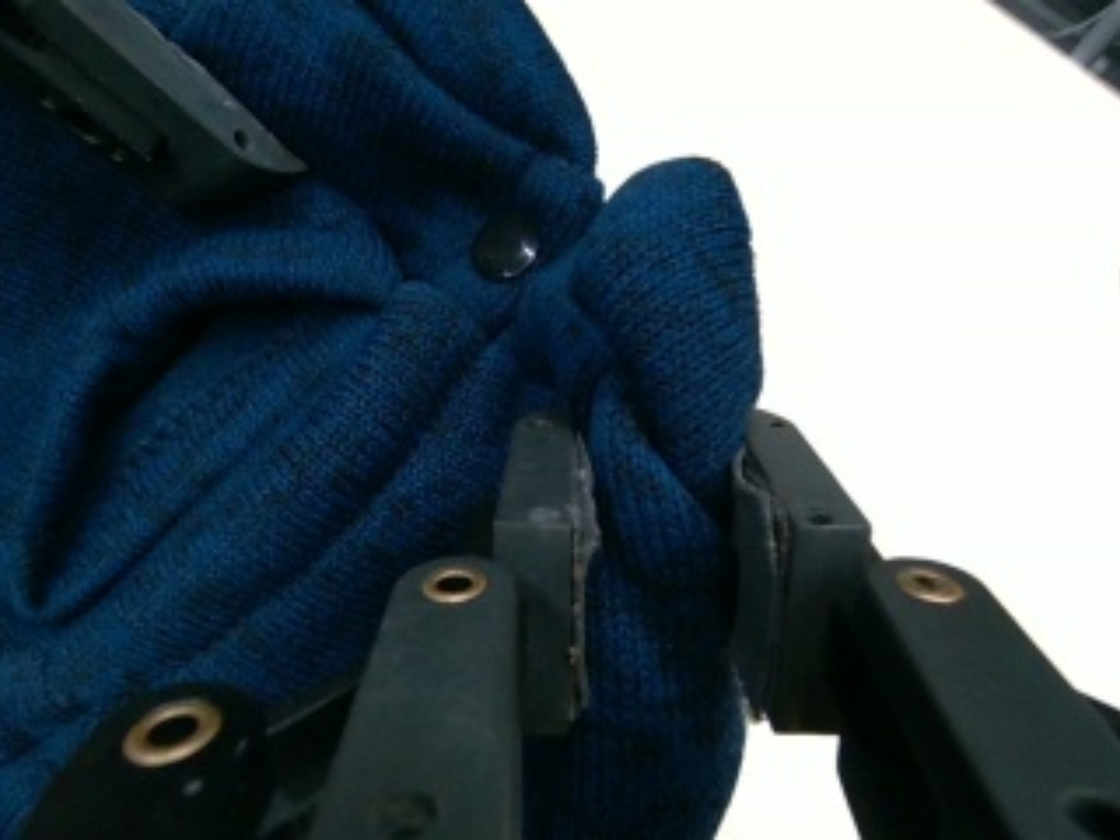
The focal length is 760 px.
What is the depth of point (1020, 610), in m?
0.197
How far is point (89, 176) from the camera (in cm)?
11.9
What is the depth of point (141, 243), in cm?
11.6
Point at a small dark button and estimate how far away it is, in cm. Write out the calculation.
Pixel: (505, 250)
Opposite edges: (474, 246), (537, 246)
Size in the image = 537 − 474 = 63 px
True size ≈ 1.1 cm
Depth = focal length × true size / size in the image = 760 × 1.1 / 63 = 13.3 cm
